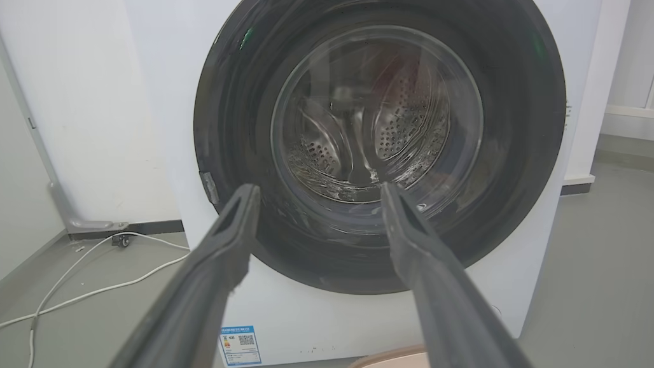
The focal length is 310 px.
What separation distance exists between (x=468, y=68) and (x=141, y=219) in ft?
3.852

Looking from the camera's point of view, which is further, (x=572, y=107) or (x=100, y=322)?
(x=100, y=322)

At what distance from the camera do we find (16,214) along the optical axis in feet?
2.965

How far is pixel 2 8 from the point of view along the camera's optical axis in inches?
32.01

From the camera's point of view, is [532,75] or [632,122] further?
[632,122]

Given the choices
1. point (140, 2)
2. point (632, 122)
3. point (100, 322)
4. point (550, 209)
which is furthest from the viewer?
point (632, 122)

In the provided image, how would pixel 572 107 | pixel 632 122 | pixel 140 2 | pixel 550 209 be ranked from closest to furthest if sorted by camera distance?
pixel 140 2 → pixel 572 107 → pixel 550 209 → pixel 632 122

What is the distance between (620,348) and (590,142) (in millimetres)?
795

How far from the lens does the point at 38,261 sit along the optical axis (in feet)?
3.424

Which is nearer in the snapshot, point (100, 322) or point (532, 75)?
point (532, 75)

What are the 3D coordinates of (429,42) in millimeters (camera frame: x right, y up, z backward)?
(129, 180, -392)

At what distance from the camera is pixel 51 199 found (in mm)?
1042

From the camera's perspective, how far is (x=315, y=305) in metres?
0.569

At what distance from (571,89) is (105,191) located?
130.5 centimetres

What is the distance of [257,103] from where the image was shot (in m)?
0.402

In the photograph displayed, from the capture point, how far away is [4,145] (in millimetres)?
870

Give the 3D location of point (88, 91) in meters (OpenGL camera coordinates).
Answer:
(-0.734, 0.284, -0.936)

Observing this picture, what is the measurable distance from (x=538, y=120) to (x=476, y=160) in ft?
0.307

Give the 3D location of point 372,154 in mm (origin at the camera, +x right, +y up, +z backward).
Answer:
(73, 48, -510)

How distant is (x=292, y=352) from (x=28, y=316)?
0.774m

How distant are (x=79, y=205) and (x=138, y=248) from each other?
10.57 inches

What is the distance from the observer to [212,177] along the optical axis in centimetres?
41.6

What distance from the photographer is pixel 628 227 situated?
3.192 ft
